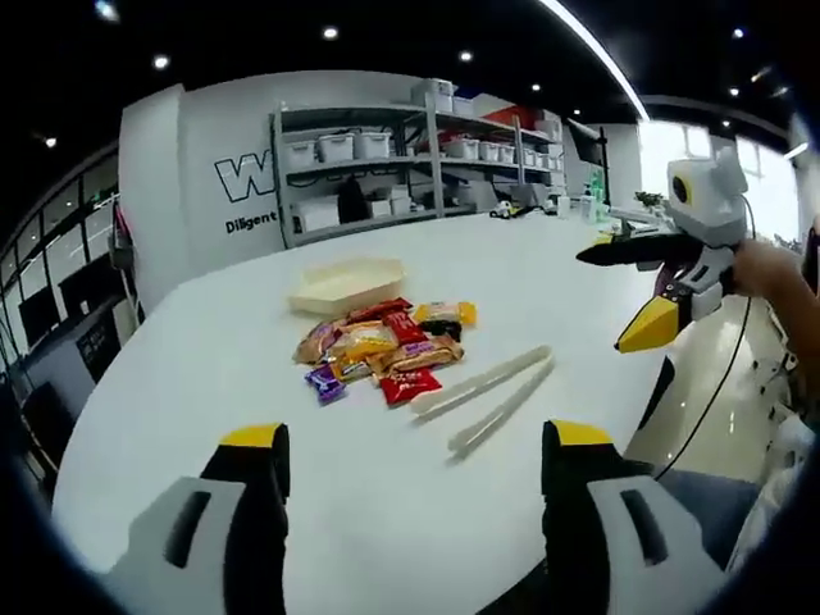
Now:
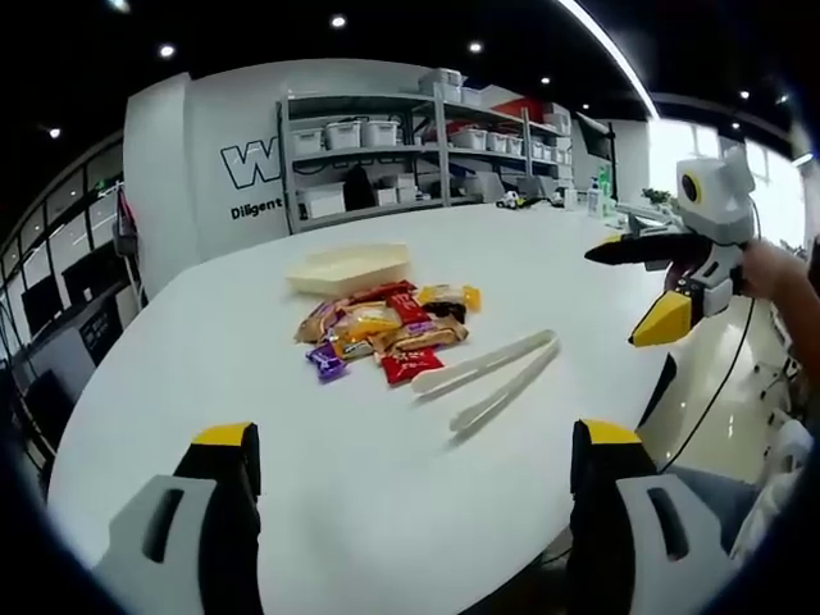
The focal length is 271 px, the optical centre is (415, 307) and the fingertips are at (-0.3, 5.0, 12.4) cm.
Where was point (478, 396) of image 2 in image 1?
[475, 416]
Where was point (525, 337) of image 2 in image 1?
[522, 354]
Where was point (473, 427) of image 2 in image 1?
[471, 446]
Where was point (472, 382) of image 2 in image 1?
[469, 401]
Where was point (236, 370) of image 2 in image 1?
[237, 391]
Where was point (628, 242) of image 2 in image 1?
[619, 244]
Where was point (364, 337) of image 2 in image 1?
[362, 358]
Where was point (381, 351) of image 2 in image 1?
[379, 372]
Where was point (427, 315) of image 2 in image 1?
[423, 334]
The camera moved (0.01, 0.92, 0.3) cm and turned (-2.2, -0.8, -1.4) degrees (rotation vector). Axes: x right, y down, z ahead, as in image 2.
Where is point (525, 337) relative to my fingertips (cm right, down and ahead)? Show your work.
Match in image 1: (522, 354)
Lens distortion: small
Corrected for the turn = (522, 354) rotated by (2.2, 0.8, 1.4) degrees = (525, 346)
Disparity in y = 346 - 337 = 9 px, too small to triangulate
Depth: about 23.0 cm
Right of the camera: about 10.0 cm
Down from the camera: about 2.7 cm
From the fingertips = (right, down, depth) - fingertips = (10.0, 2.7, 23.0) - (-0.3, 5.0, 12.4) = (10.3, -2.3, 10.6) cm
If I closed now, would that point be between the fingertips? no
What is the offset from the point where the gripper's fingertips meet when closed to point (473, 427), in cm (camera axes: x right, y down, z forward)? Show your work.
Match in image 1: (471, 446)
Lens distortion: too large to triangulate
Depth: about 16.0 cm
Right of the camera: about 3.7 cm
Down from the camera: about 7.7 cm
From the fingertips = (right, down, depth) - fingertips = (3.7, 7.7, 16.0) - (-0.3, 5.0, 12.4) = (4.0, 2.7, 3.6) cm
If I closed now, would that point be between the fingertips? no
